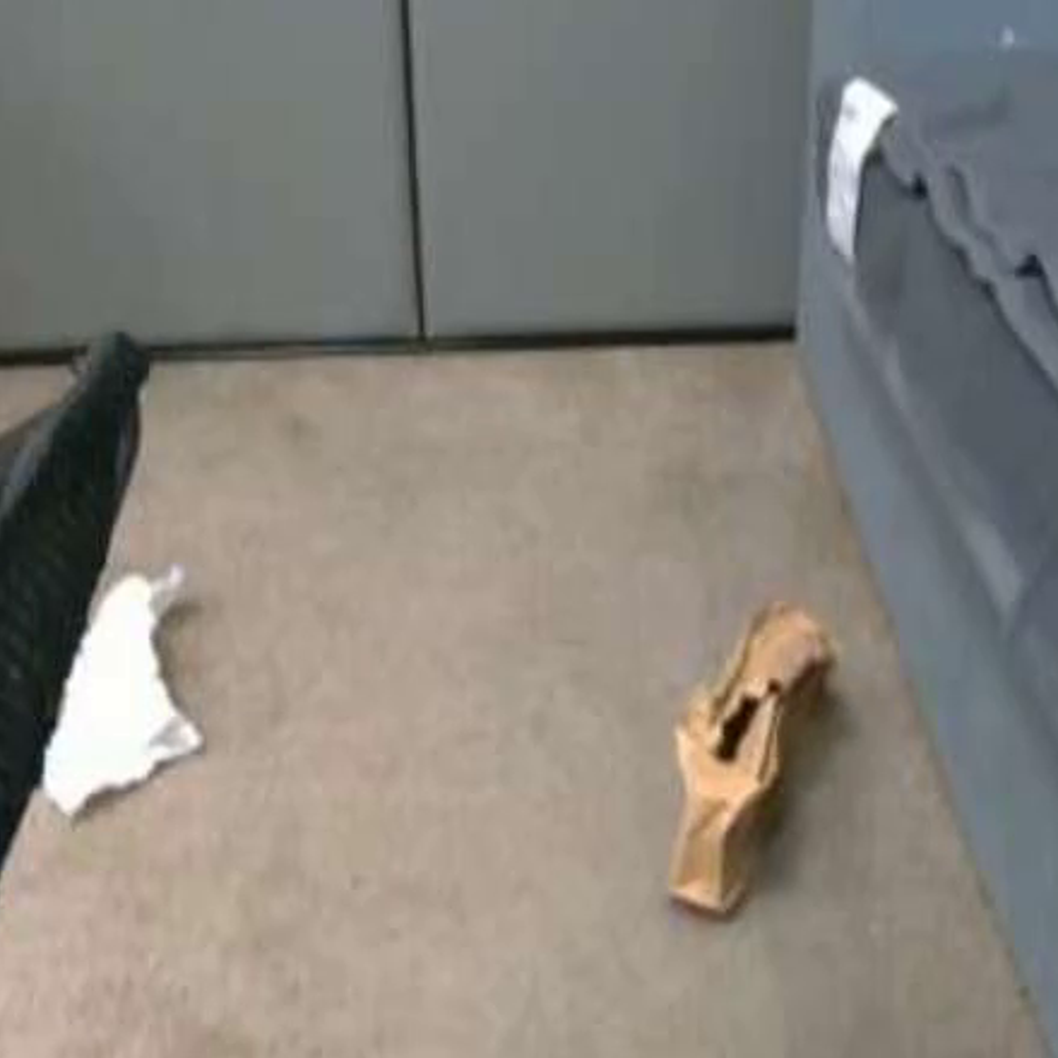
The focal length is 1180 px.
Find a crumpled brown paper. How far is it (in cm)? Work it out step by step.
Location: (739, 756)
Opposite edges: (677, 733), (780, 772)
Size in pixels = sqrt((780 - 677)^2 + (772 - 733)^2) = 110 px
Actual size ≈ 6.3 cm
Depth = focal length * actual size / size in pixels = 1180 * 6.3 / 110 = 67.6 cm
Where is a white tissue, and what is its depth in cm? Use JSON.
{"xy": [111, 700], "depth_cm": 80.4}
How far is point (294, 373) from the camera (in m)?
1.21
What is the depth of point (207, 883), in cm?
70.8
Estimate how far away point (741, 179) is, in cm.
117.4
